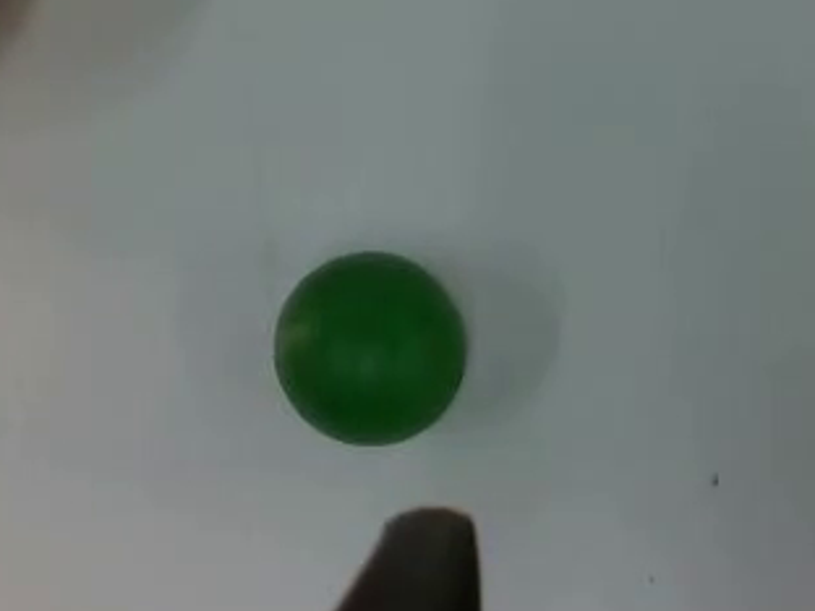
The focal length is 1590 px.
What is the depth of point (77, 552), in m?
0.372
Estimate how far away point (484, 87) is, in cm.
40.4
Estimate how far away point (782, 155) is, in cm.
39.3
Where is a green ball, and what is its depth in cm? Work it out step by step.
Pixel: (369, 340)
Edge pixels: (304, 283), (437, 416)
Apparent size = sqrt((437 - 304)**2 + (416 - 283)**2) = 188 px
Real size ~ 4.2 cm
Depth = focal length * real size / apparent size = 1590 * 4.2 / 188 = 35.5 cm
